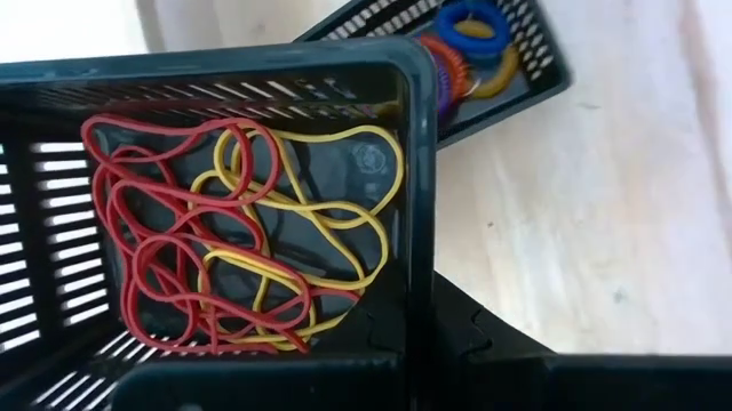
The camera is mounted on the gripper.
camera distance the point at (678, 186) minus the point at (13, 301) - 8.5 centimeters
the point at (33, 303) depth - 16.3 centimeters
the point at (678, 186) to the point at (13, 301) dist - 37.1 centimeters
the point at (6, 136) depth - 15.4 centimeters
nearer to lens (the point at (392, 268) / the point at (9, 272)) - The point at (392, 268)
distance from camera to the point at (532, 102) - 22.2 centimeters
